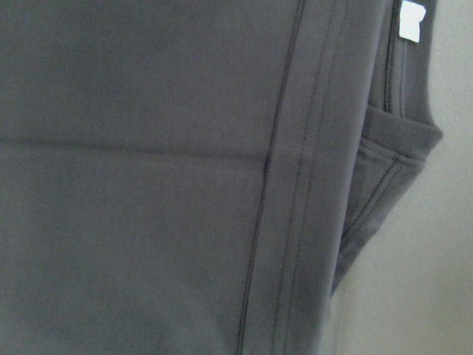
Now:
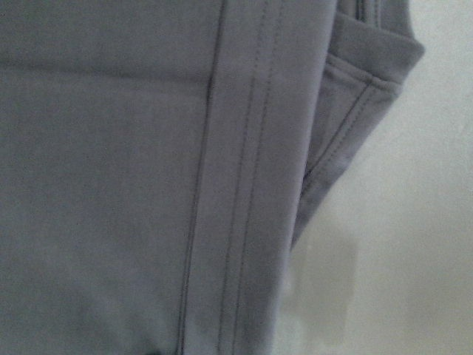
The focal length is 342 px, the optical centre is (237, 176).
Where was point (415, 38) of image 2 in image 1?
[435, 124]
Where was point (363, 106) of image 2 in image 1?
[391, 179]
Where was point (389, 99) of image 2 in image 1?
[414, 173]
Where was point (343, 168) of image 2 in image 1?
[375, 229]
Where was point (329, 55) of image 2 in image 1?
[362, 139]
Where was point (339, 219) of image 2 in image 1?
[373, 270]
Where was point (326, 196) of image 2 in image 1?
[361, 251]
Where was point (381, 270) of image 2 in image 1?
[412, 317]
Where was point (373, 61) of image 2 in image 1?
[399, 143]
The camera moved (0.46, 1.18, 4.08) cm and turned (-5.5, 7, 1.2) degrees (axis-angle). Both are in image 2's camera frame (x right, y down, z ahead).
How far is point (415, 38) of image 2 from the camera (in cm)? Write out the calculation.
Same point in image 1: (435, 124)
Lens distortion: small
With the camera's turn undone = (435, 124) rotated by (5.5, -7, -1.2) degrees = (384, 90)
Shift in y = 90 - 38 = 52 px
Pixels from centre = 90 - 176 = -86 px
Depth = (focal length * move down - pixels from centre * move ahead) / shift = (342 * 1.18 - (-86) * 4.08) / 52 = (403.56 - (-350.88)) / 52 = 754.44 / 52 = 14.5 cm
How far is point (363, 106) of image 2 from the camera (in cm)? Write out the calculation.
Same point in image 1: (391, 179)
Lens distortion: small
With the camera's turn undone = (391, 179) rotated by (5.5, -7, -1.2) degrees = (343, 144)
Shift in y = 144 - 106 = 38 px
Pixels from centre = 144 - 176 = -32 px
Depth = (focal length * move down - pixels from centre * move ahead) / shift = (342 * 1.18 - (-32) * 4.08) / 38 = (403.56 - (-130.56)) / 38 = 534.12 / 38 = 14.1 cm
